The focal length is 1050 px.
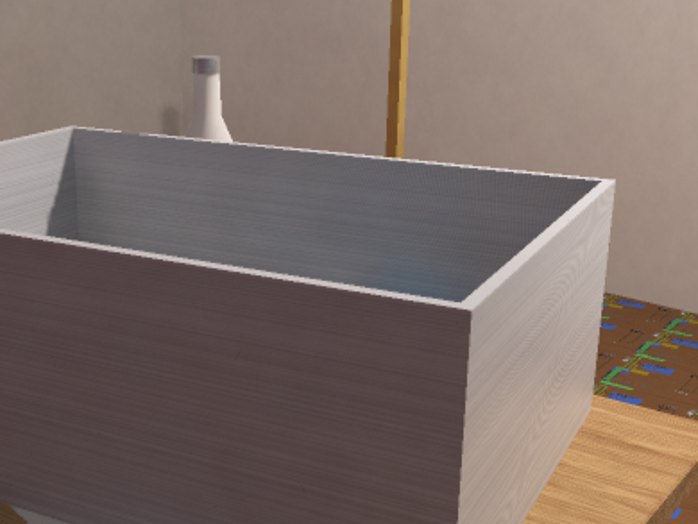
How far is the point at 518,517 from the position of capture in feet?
2.581

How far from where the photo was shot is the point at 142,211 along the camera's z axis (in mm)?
1157

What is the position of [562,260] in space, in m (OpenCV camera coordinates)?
(0.158, -0.001, 0.797)

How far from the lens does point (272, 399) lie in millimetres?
668

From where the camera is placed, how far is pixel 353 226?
1.054 m

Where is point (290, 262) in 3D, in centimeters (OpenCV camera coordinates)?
(-6.1, 0.0, 109.4)

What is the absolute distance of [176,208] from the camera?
1.137 m

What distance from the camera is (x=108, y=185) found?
1.167m

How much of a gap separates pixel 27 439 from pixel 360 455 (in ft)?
0.901

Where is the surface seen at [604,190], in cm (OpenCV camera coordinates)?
(21.3, -6.0, 90.6)

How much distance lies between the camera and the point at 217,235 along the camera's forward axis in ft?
3.685

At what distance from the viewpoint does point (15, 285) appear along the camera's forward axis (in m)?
0.737

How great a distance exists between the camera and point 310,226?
1.074 metres
